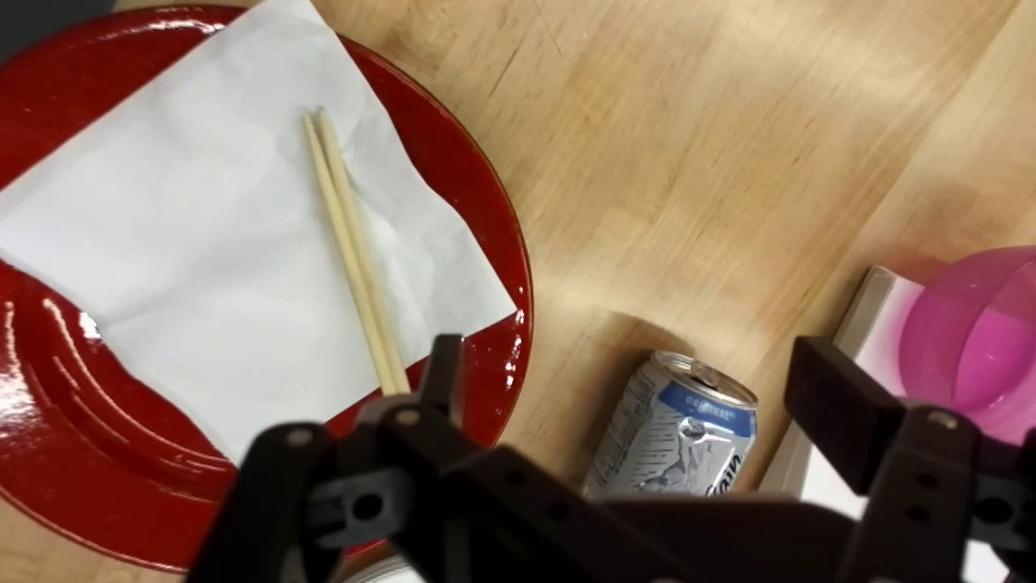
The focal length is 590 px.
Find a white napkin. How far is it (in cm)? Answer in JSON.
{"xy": [163, 223], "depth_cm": 25.5}
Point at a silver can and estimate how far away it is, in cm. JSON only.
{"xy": [677, 442], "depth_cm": 26.6}
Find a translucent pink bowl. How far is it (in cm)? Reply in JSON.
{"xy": [969, 329], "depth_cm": 26.7}
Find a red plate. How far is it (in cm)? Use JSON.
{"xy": [116, 474], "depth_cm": 27.3}
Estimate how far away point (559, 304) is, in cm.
30.4
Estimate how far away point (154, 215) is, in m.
0.253
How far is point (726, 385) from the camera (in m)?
0.287
